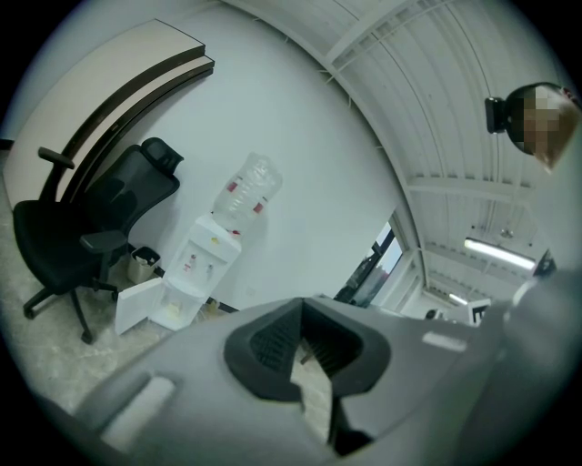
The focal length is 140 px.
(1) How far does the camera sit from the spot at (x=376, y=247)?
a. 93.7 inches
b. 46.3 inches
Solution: a.
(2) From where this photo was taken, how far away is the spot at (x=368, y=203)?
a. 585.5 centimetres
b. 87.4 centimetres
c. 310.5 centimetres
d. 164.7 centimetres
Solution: d.
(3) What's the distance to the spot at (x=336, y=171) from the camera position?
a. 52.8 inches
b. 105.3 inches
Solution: a.
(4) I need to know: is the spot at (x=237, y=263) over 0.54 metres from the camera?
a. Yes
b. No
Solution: a.
